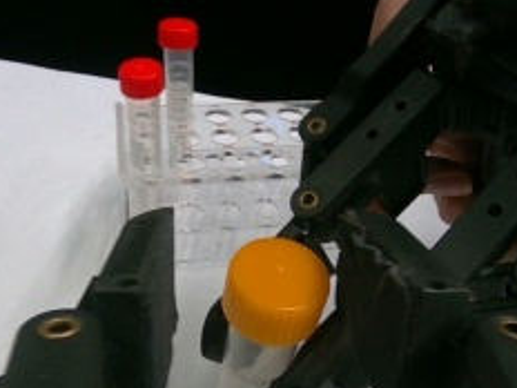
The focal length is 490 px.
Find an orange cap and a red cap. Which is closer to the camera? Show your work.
Orange cap: pixel (275, 297), depth ≈ 9.4 cm
Red cap: pixel (139, 70), depth ≈ 22.7 cm
Comparison: 9.4 < 22.7
Answer: orange cap
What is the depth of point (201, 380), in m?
0.25
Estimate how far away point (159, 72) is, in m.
0.23
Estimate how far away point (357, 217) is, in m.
0.09
